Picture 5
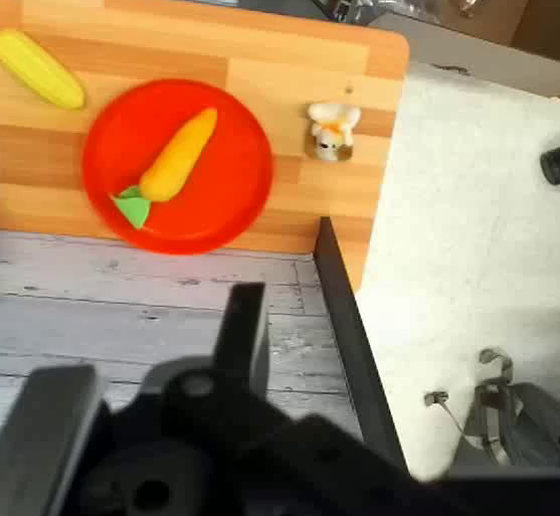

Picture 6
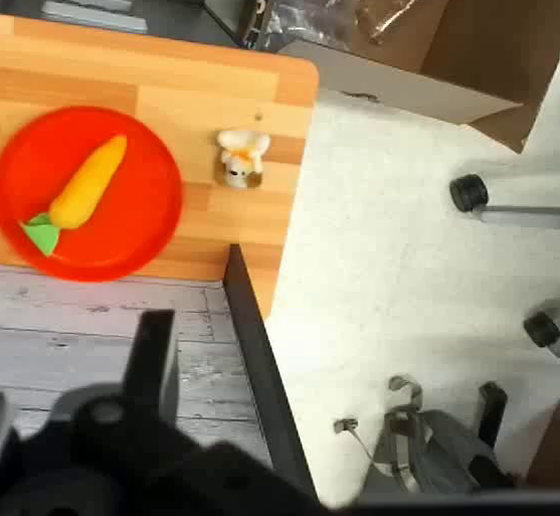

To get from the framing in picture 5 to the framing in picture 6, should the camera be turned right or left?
right

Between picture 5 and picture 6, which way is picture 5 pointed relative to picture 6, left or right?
left

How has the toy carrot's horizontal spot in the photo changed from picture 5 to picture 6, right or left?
left

